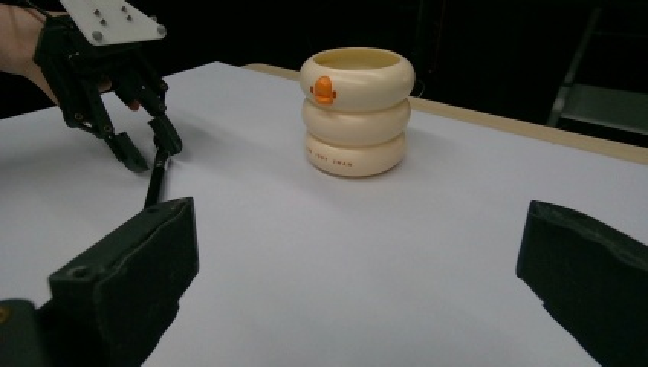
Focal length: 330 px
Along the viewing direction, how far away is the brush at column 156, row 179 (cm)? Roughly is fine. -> 31 centimeters.
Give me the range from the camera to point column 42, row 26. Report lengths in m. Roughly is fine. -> 0.27 meters.
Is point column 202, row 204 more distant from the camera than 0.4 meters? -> No.
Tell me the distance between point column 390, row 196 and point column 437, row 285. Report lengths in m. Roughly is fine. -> 0.10 meters.
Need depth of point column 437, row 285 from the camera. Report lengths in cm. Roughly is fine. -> 21 centimeters.
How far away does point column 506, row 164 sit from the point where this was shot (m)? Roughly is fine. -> 0.32 meters.
